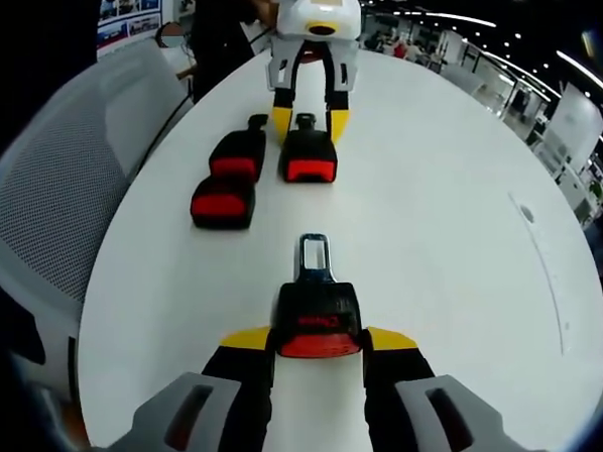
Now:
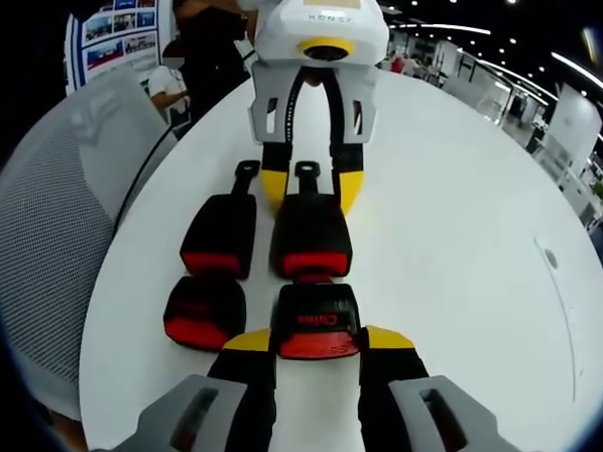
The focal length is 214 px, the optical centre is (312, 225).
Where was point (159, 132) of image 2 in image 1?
[180, 98]
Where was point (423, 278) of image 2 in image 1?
[394, 194]
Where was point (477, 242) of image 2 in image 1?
[446, 181]
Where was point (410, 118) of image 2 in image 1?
[400, 93]
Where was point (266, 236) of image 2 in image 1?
[273, 159]
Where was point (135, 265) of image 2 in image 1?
[162, 185]
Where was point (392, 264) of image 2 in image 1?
[369, 181]
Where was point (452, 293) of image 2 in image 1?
[420, 208]
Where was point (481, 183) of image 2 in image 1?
[458, 145]
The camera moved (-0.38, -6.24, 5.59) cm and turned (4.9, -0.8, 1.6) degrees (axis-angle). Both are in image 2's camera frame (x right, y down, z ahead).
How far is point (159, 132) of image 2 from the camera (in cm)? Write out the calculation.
Same point in image 1: (180, 98)
Lens distortion: too large to triangulate
Depth ≈ 26.5 cm
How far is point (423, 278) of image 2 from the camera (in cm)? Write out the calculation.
Same point in image 1: (394, 194)
Lens distortion: too large to triangulate
Depth ≈ 15.9 cm
